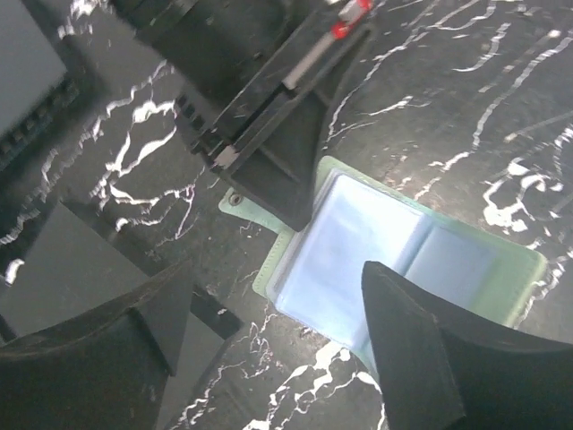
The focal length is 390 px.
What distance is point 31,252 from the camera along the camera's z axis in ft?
0.92

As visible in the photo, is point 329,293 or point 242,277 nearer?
point 329,293

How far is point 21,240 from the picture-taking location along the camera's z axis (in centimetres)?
31.4

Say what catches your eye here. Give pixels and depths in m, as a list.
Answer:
- holder (367,246): 0.239 m

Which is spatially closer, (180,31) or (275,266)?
(180,31)

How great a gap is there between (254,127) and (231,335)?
0.489 feet

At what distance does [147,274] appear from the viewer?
25.9cm

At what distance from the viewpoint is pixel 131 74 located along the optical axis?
0.30 m

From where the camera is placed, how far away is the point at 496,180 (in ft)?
0.78

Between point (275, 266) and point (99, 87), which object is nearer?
point (275, 266)

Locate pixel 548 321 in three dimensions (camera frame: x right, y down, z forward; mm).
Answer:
(154, 63, 228)

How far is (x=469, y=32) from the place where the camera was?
243 mm

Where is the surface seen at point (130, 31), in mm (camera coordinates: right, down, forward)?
(-121, -141, 297)

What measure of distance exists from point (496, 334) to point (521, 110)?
0.692ft

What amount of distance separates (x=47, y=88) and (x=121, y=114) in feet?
0.18

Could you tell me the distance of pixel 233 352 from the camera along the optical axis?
271 mm

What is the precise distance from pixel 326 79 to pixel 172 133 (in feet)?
0.47

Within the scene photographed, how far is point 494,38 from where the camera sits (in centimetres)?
23.9
